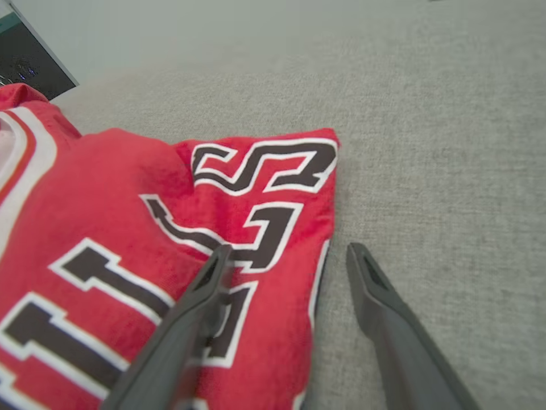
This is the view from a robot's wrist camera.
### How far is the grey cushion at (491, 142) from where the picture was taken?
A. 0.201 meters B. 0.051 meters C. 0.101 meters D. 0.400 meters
C. 0.101 meters

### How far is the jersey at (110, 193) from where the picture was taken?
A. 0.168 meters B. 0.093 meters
B. 0.093 meters

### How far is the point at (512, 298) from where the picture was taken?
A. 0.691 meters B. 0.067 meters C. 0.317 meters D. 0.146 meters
B. 0.067 meters

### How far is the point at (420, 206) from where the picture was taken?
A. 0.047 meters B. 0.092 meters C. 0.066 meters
B. 0.092 meters

